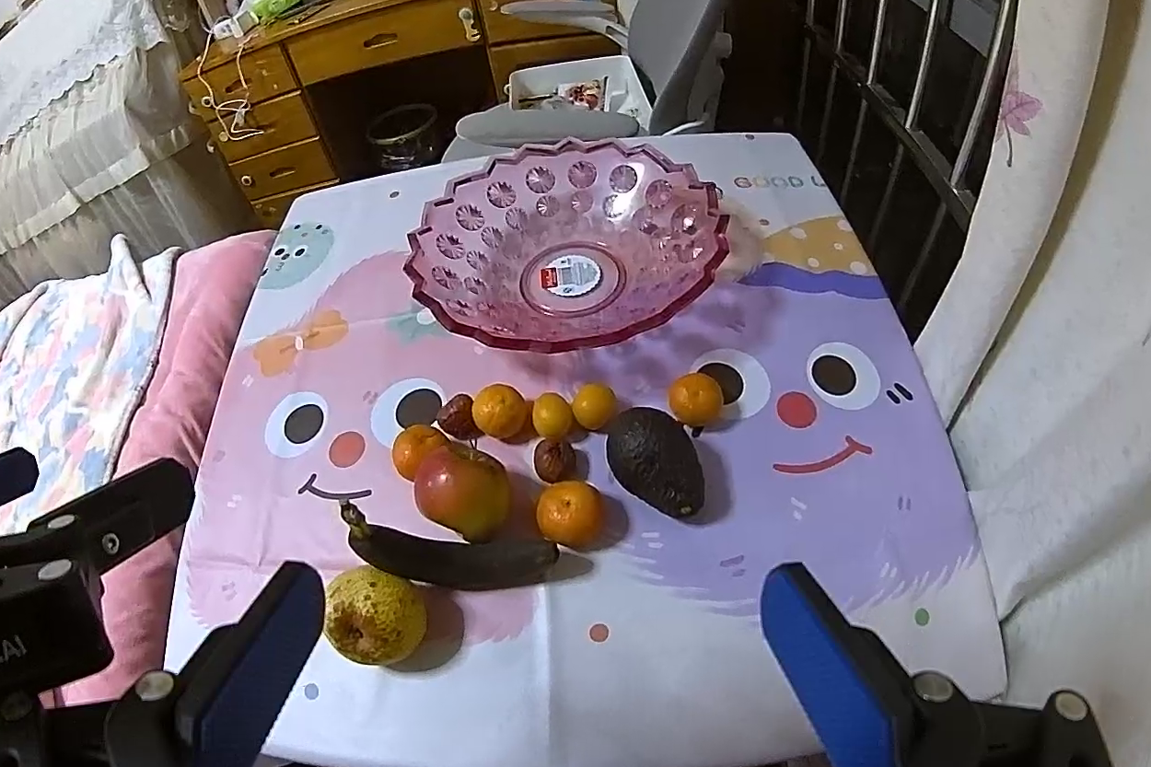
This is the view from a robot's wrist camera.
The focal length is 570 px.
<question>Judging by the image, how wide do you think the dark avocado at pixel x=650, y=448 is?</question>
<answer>5.7 cm</answer>
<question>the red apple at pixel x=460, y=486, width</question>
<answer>I'd put it at 6.8 cm.</answer>
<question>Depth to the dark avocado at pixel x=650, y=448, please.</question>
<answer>I'd estimate 36.2 cm.</answer>
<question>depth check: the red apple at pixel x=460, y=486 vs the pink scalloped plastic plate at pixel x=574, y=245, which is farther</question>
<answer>the pink scalloped plastic plate</answer>
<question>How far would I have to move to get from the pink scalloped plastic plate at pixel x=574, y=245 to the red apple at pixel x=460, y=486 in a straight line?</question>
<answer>It comes to 29.2 cm.</answer>
